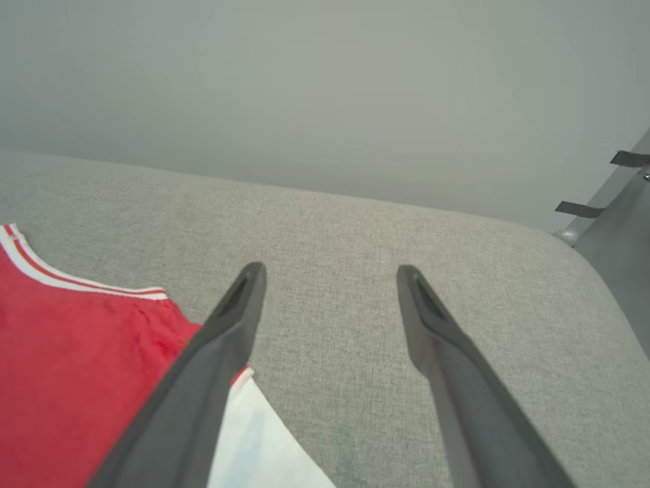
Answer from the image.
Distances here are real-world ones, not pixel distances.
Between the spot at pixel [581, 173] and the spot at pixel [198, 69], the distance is 49.3 centimeters.
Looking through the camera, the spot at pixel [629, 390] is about 22.8 centimeters away.
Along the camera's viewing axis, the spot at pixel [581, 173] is 41.5 centimeters out.
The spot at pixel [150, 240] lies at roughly 25.4 centimeters from the camera.
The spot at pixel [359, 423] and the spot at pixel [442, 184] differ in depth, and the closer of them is the spot at pixel [359, 423].
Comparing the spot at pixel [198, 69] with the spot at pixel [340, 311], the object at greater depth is the spot at pixel [198, 69].
